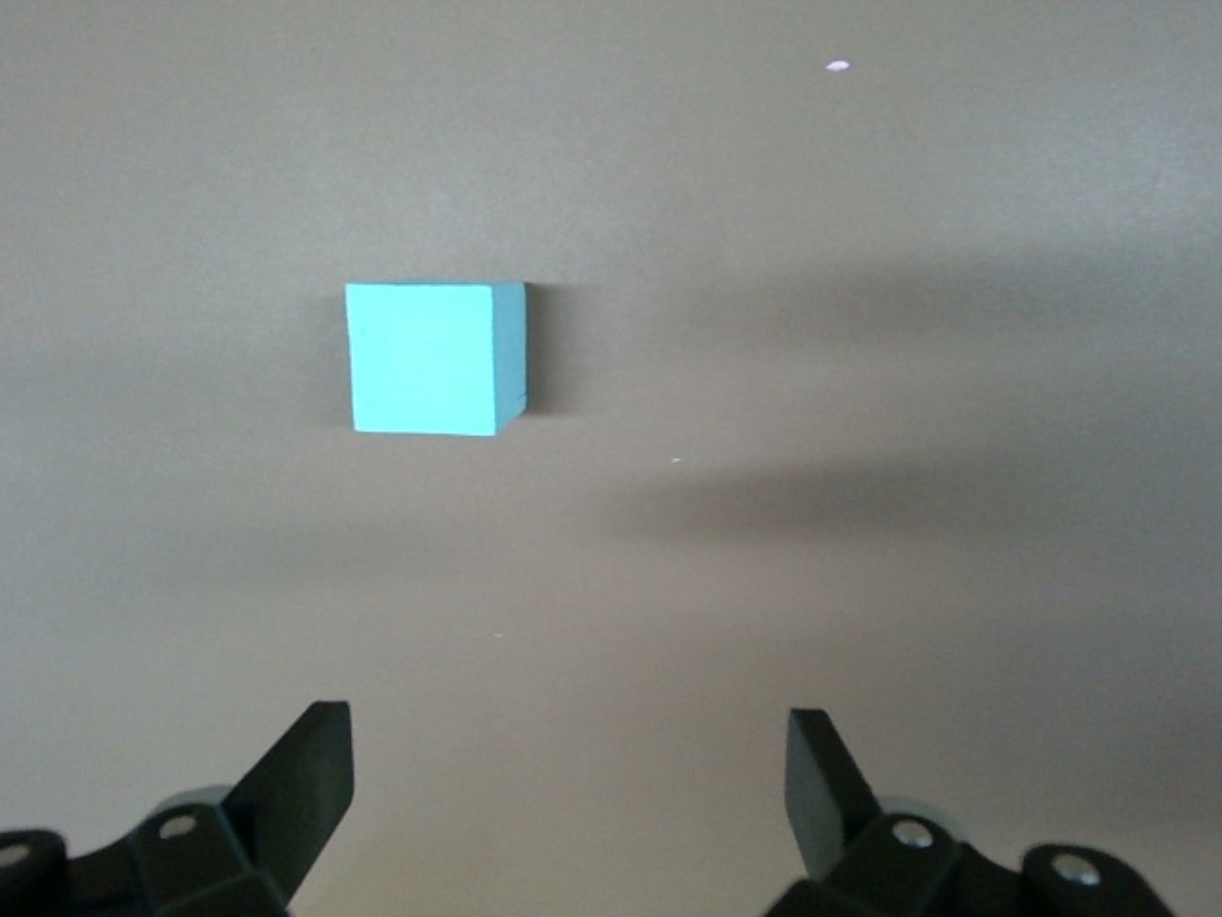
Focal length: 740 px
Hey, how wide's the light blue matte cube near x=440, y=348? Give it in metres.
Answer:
The light blue matte cube near x=440, y=348: about 0.075 metres.
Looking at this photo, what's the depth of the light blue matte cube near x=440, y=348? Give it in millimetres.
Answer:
It's about 287 millimetres away.
